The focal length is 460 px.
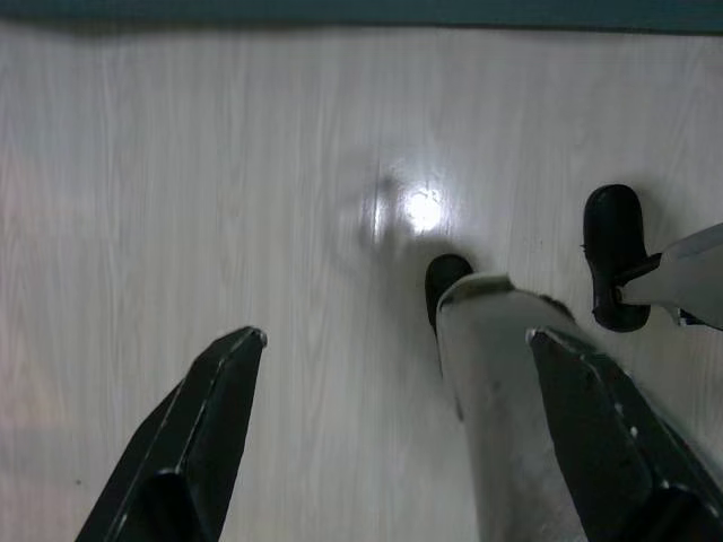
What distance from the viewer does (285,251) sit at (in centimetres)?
61.6

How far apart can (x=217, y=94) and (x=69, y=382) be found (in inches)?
18.20

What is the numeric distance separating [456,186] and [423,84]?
0.443 ft

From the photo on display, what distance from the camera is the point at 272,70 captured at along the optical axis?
58.0 cm

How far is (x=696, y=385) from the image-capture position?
59.6 cm

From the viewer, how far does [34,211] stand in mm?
631

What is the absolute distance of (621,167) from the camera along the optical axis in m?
0.571

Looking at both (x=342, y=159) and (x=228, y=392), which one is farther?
(x=342, y=159)

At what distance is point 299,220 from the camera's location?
0.609 m

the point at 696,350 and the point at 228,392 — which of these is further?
the point at 696,350

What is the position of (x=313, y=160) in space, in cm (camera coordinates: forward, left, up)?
(59.6, 6.6, 14.4)

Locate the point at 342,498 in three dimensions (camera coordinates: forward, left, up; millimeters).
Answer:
(667, 32, -330)

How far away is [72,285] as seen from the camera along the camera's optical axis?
643mm

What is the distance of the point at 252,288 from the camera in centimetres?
62.6

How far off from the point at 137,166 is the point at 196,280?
0.170 m

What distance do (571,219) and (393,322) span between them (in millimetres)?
265
